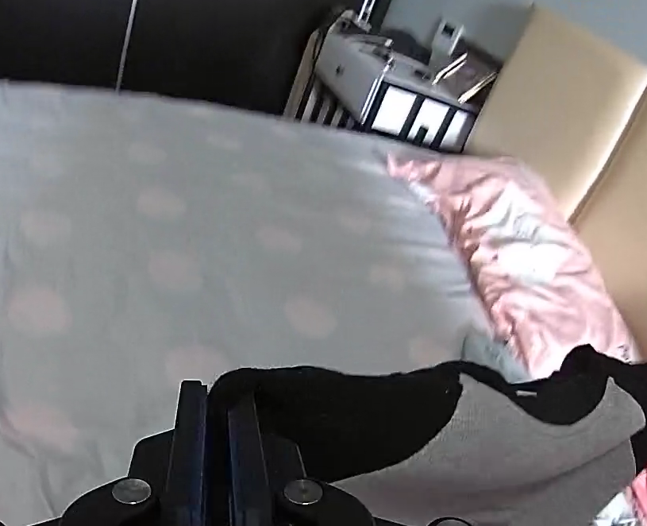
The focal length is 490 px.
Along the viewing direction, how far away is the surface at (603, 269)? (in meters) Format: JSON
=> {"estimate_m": 0.958}
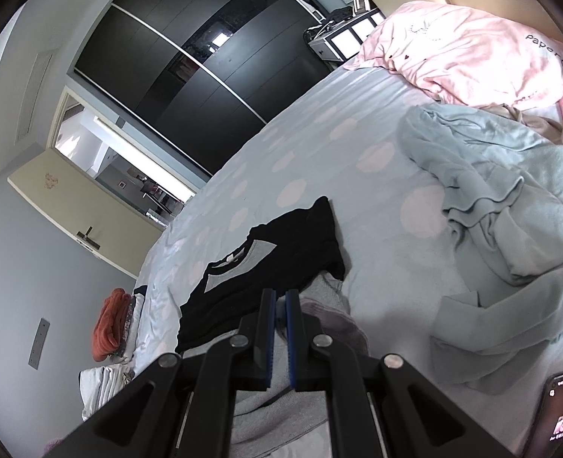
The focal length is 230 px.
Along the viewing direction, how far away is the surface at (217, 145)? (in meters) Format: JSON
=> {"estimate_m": 1.817}
